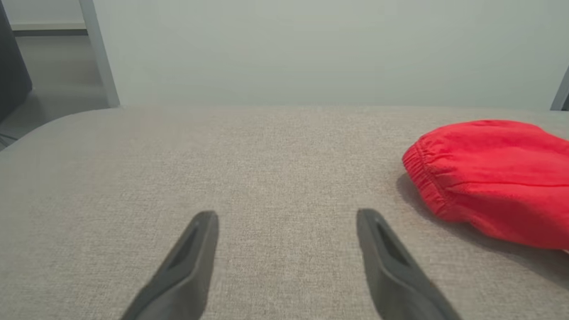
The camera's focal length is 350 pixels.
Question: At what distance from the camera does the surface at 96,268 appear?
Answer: Looks like 21.4 centimetres.

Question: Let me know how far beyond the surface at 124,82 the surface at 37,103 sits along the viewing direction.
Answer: That's about 71.7 centimetres.

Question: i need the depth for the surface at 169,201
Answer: Approximately 26.8 centimetres.

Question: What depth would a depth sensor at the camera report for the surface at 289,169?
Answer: 30.3 centimetres, roughly.

